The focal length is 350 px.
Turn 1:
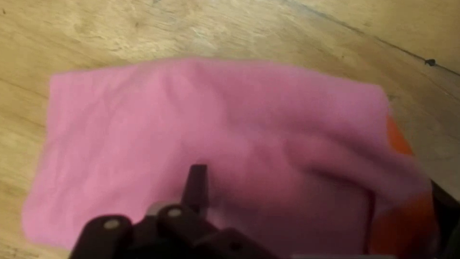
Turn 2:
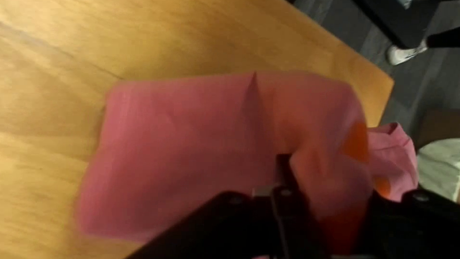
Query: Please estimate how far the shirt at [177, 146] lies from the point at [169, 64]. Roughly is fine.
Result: roughly 13cm
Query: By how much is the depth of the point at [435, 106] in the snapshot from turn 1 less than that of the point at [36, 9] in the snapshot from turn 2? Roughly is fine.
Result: 4cm
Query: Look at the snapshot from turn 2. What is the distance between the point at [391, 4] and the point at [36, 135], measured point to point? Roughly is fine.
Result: roughly 39cm
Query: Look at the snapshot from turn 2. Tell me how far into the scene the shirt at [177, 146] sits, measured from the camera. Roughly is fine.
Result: roughly 21cm
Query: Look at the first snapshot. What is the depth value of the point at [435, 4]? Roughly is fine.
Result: roughly 22cm
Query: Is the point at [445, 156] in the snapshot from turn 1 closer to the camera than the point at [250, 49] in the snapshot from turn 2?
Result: yep
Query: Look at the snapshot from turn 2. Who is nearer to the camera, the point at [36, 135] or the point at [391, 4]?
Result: the point at [36, 135]
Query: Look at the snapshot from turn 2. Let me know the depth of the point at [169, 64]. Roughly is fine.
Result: roughly 32cm
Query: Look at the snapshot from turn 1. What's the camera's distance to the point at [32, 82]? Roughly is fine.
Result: roughly 24cm
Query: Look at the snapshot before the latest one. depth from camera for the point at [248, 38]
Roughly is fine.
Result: roughly 23cm
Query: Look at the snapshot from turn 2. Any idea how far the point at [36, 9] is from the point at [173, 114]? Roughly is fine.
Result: roughly 15cm
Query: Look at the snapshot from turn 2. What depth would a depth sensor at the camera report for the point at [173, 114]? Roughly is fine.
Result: roughly 22cm
